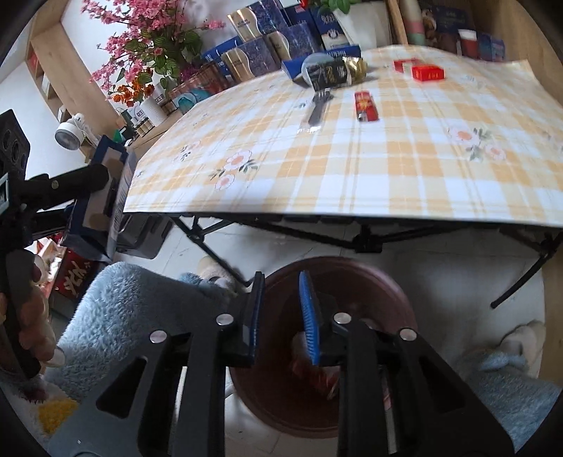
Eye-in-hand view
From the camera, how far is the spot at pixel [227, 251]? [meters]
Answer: 0.871 m
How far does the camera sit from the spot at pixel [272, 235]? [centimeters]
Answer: 83.2 cm
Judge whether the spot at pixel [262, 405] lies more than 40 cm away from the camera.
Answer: no
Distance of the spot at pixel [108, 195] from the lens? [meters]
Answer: 0.104 m
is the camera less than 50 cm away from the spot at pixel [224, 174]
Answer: yes
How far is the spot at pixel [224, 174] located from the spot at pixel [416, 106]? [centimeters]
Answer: 25.7 cm
